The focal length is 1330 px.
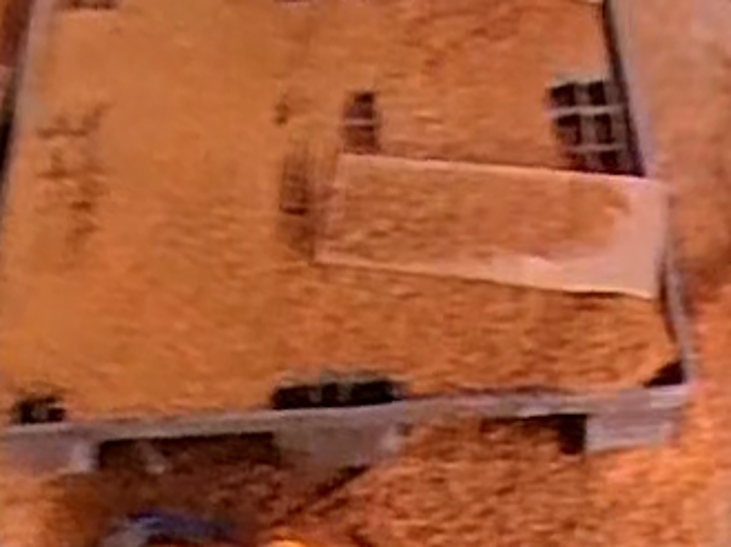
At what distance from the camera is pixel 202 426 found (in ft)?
4.911

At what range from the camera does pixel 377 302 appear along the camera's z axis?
1.563m

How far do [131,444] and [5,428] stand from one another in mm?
149

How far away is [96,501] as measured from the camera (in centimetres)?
157.9

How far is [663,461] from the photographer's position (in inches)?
61.09

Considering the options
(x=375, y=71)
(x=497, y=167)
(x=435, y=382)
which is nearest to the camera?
(x=435, y=382)

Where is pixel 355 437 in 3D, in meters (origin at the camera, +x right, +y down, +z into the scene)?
(-0.011, 0.188, 1.526)

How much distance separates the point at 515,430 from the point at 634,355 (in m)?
0.193

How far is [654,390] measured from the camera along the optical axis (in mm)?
1492

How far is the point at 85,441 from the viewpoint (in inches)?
61.03

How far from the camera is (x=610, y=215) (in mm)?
1636

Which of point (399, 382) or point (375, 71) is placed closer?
point (399, 382)

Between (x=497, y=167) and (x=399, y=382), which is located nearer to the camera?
(x=399, y=382)

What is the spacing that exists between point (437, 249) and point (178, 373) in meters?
0.345

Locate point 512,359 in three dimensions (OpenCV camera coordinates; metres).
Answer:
(0.165, 0.097, 1.488)

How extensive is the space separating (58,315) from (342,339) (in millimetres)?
335

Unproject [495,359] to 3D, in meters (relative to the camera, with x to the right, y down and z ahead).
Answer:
(0.146, 0.097, 1.492)

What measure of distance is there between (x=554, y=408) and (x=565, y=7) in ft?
2.049

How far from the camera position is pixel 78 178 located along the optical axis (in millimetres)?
1767

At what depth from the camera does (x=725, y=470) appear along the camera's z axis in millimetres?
1567

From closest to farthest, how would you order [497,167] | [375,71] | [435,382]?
[435,382] → [497,167] → [375,71]

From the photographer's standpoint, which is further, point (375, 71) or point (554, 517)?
point (375, 71)

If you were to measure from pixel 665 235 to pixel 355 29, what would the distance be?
518 mm
